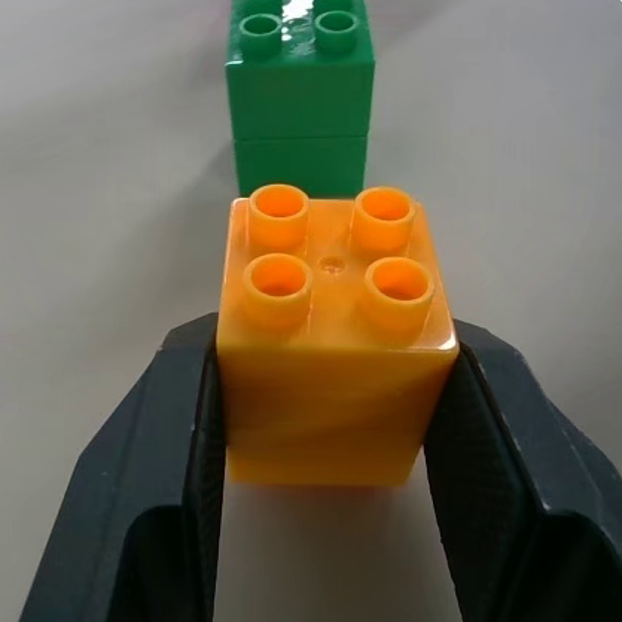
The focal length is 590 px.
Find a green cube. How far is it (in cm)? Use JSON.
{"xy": [299, 66], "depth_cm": 12.2}
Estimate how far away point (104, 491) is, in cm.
6.1
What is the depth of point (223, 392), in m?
0.082
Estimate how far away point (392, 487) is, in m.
0.087
